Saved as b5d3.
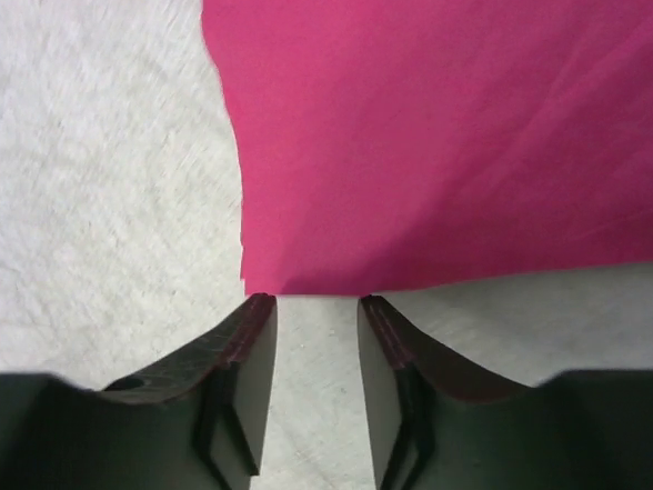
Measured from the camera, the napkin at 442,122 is fourteen centimetres away.
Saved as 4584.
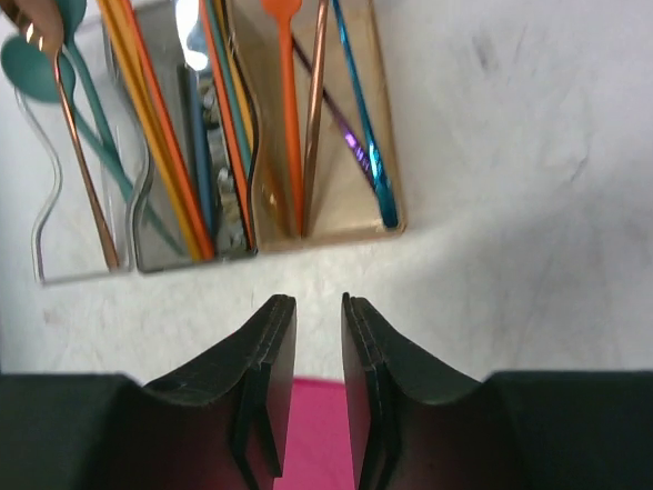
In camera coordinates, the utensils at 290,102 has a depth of twenty-six centimetres.
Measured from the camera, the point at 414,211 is twenty-eight centimetres away.
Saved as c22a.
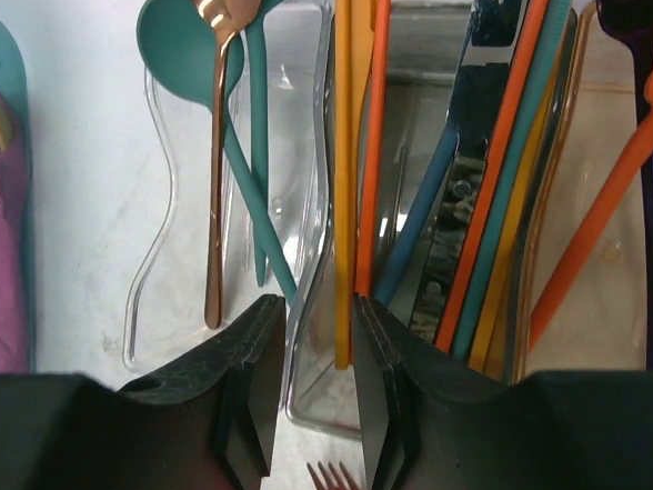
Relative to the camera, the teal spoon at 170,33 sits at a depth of seventeen centimetres.
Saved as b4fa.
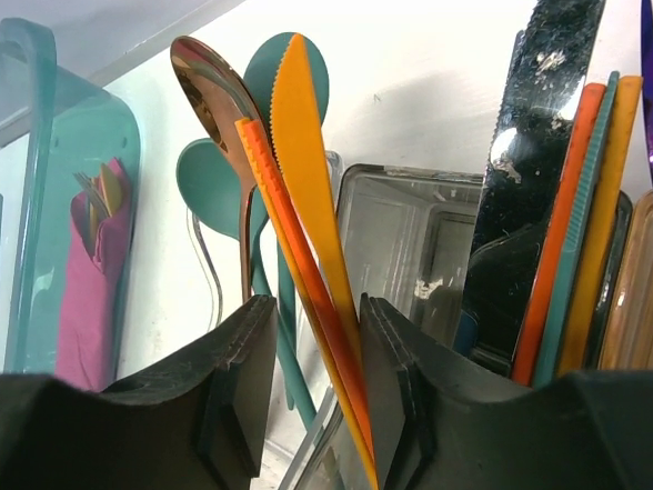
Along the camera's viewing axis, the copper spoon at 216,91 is thirteen centimetres out.
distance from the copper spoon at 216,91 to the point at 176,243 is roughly nineteen centimetres
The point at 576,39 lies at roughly nine centimetres from the camera.
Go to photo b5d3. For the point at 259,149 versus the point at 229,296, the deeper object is the point at 229,296.
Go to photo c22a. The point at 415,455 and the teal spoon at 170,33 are seventeen centimetres apart.
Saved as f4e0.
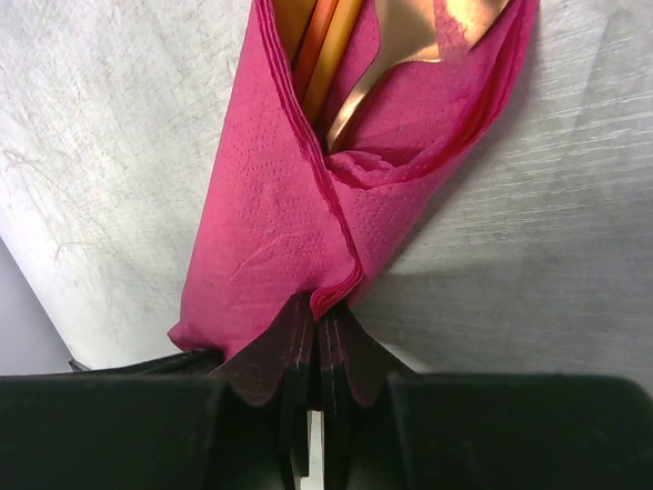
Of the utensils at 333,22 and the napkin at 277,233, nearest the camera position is the utensils.
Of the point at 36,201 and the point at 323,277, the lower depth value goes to the point at 323,277.
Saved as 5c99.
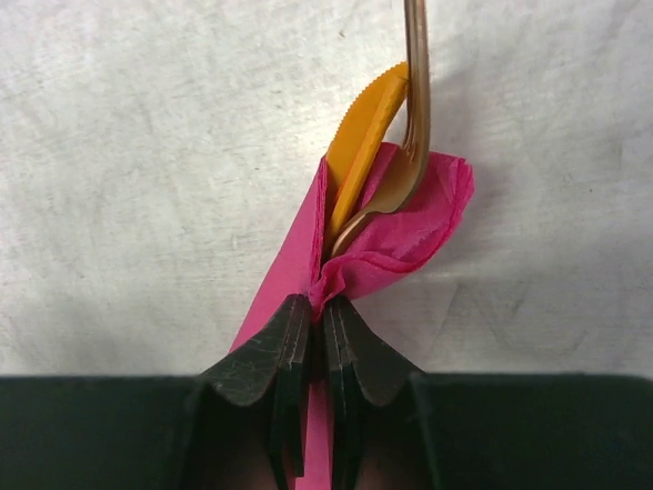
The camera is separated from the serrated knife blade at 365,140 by thirteen centimetres.
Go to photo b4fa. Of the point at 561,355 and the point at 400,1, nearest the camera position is the point at 561,355.
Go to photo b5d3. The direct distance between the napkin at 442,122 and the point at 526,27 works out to three centimetres.
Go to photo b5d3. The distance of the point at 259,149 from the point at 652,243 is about thirteen centimetres.
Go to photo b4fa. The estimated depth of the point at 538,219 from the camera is ten centimetres.
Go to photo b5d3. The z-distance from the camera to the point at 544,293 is fourteen centimetres.
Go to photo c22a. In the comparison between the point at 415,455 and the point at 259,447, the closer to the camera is the point at 415,455.
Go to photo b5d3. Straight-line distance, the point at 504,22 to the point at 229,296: fifteen centimetres.
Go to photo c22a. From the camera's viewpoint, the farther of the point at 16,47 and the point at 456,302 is the point at 16,47.
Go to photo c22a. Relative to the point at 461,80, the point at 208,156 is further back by ten centimetres.
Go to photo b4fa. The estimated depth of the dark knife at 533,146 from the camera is ten centimetres.
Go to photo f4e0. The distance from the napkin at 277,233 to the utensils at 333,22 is six centimetres.
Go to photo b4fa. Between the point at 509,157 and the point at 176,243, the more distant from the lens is the point at 176,243.
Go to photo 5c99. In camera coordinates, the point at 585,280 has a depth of fifteen centimetres.
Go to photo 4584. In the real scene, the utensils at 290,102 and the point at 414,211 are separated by ten centimetres, point to point.
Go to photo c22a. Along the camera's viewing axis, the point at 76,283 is twenty-eight centimetres out.
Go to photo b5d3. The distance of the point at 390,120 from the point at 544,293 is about seven centimetres.
